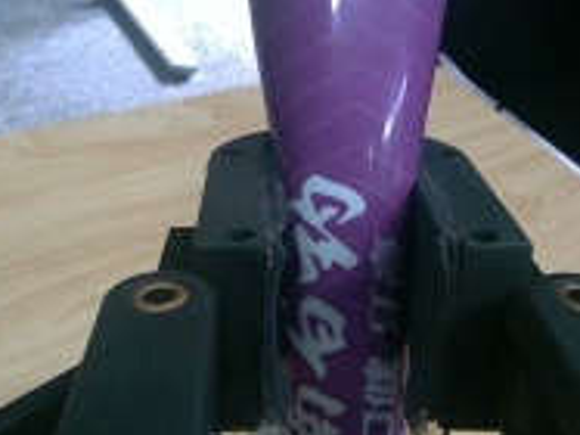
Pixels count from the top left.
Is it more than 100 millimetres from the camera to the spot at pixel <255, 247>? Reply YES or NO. NO.
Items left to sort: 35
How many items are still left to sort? There are 35 items left to sort.
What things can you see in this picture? I can see a purple object with white writing, a dark gripper, a light wooden surface and a grey floor.
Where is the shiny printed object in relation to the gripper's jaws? It is held between the two dark jaws of the gripper.
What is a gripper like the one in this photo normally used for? It is normally used for grasping and holding objects so they can be picked up and moved.
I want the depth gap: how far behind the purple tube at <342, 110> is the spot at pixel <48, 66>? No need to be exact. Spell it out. One thousand three hundred sixty-six millimetres.
